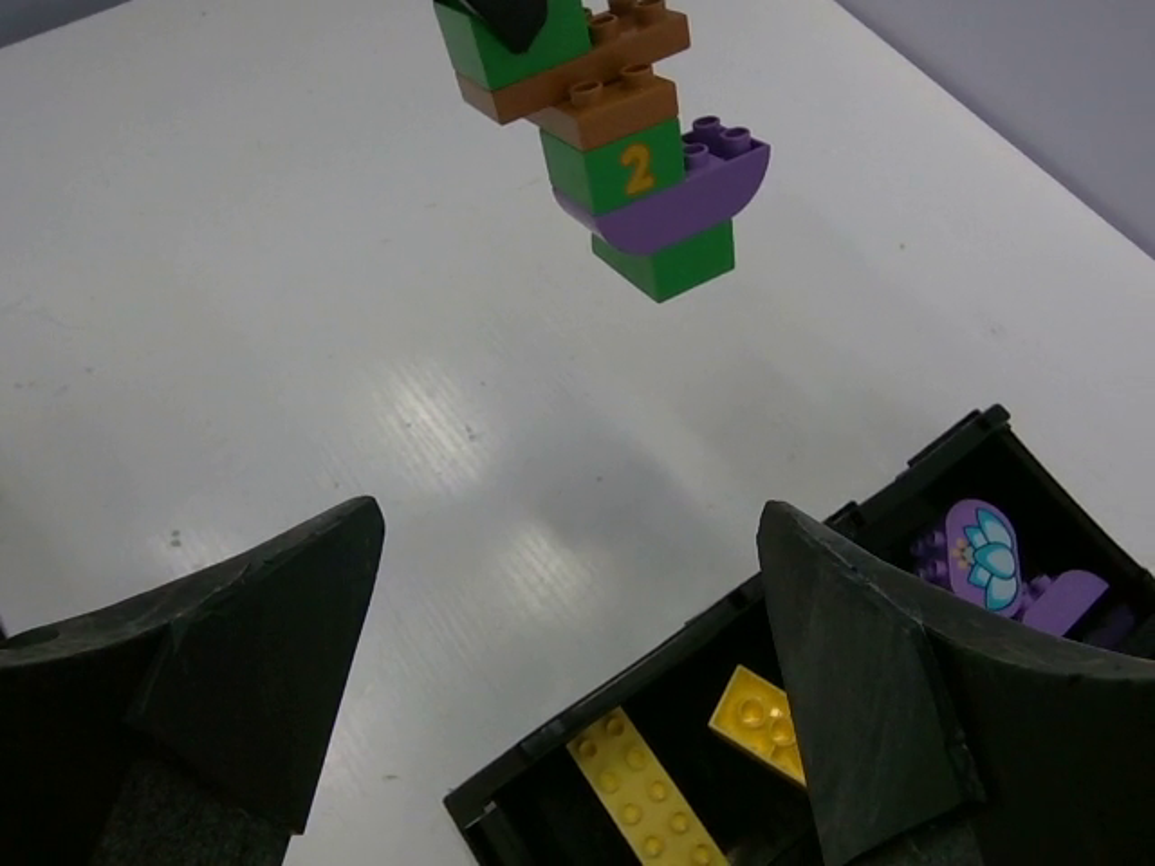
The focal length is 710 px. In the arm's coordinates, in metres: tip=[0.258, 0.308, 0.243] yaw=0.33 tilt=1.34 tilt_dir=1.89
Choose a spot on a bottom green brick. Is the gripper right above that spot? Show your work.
Bottom green brick: pixel (692, 262)
Spot straight below the gripper: (554, 666)
Error right in the picture ~ 0.039 m
Error up in the picture ~ 0.101 m
Picture right, in the arm's axes = (cos(yaw), sin(yaw)) = (cos(0.33), sin(0.33)) = (0.946, 0.324)
Picture up, in the arm's axes = (-sin(yaw), cos(yaw)) = (-0.324, 0.946)
Move = error right * picture right + error up * picture up = 0.039 * (0.946, 0.324) + 0.101 * (-0.324, 0.946) = (0.004, 0.108) m
Goal = tip + move = (0.258, 0.308) + (0.004, 0.108) = (0.262, 0.416) m
Length of the move = sqrt(0.004**2 + 0.108**2) = 0.108 m
Lined up (within 0.02 m)? 0.108 >= 0.02, so no
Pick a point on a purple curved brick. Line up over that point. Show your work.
Purple curved brick: pixel (728, 161)
Spot straight below the gripper: (554, 666)
Error right in the picture ~ 0.046 m
Error up in the picture ~ 0.119 m
Picture right, in the arm's axes = (cos(yaw), sin(yaw)) = (cos(0.33), sin(0.33)) = (0.946, 0.324)
Picture up, in the arm's axes = (-sin(yaw), cos(yaw)) = (-0.324, 0.946)
Move = error right * picture right + error up * picture up = 0.046 * (0.946, 0.324) + 0.119 * (-0.324, 0.946) = (0.005, 0.127) m
Goal = tip + move = (0.258, 0.308) + (0.005, 0.127) = (0.263, 0.435) m
Length of the move = sqrt(0.005**2 + 0.127**2) = 0.127 m
Lined up to begin with (within 0.02 m)? 0.127 >= 0.02, so no
